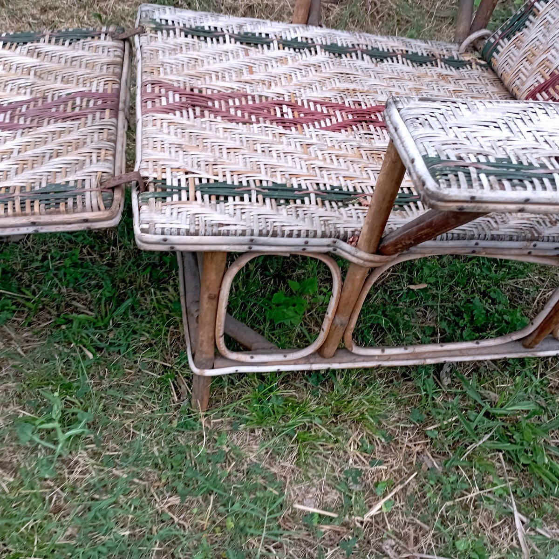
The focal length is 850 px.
1. Estimate the camera's range to the rattan leg at (366, 245). Reply in plain English.
I'd estimate 4.2 feet.
2. how far away is the wooden leg tip in grass from the camera in this shot
Reply in plain English.
Around 5.0 feet.
3. For this image, determine the depth of the bent rattan loop at (277, 351). Reply in plain English.
I'd say 4.8 feet.
4. Quick check: width of the wooden leg tip in grass? Reply in plain English.
I'd say 0.1 feet.
5. For a 1 foot opening, is the bent rattan loop at (277, 351) narrow enough?
Yes.
6. Find the true width of the rattan leg at (366, 245). Reply in plain English.
Around 0.1 feet, I'd say.
